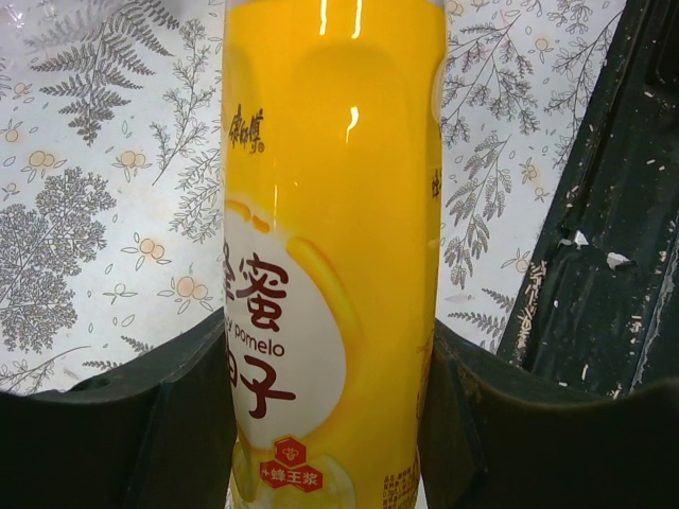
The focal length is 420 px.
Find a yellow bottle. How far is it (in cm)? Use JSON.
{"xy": [331, 140], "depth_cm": 7.5}
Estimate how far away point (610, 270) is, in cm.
27.4
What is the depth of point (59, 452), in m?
0.049
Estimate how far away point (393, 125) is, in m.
0.076
